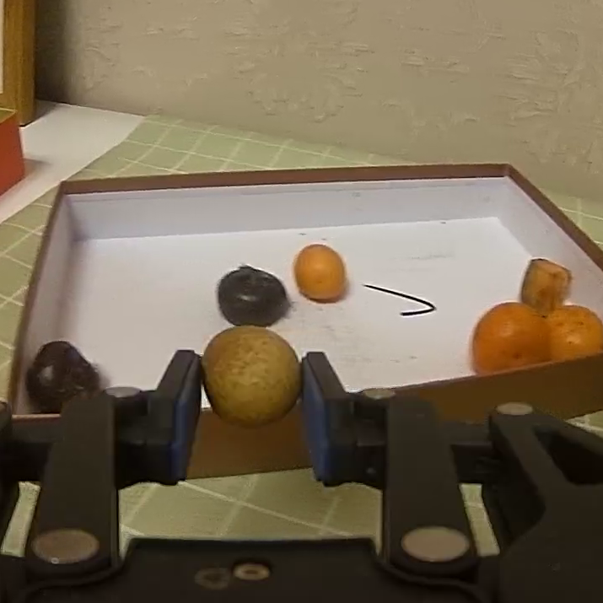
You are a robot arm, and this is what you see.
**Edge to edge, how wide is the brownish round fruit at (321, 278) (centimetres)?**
3.1 centimetres.

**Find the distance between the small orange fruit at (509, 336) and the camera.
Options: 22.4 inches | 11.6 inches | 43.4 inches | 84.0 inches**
11.6 inches

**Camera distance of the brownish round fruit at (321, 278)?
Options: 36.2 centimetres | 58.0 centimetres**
36.2 centimetres

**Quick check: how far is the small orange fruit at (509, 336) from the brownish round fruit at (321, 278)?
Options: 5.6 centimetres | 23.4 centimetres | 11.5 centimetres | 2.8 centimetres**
11.5 centimetres

